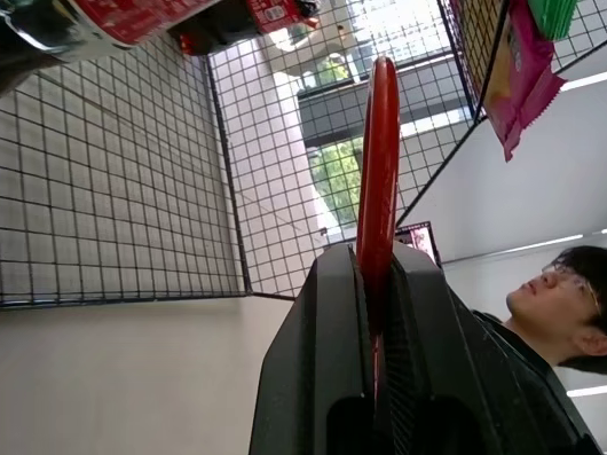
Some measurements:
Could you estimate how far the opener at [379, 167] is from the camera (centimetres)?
About 7.0 cm
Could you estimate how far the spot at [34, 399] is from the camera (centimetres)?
About 16.6 cm
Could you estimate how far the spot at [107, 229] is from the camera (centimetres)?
About 22.3 cm
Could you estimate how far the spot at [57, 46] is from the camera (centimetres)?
About 13.1 cm
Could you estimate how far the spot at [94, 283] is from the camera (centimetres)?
About 20.7 cm
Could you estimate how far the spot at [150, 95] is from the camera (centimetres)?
About 29.2 cm
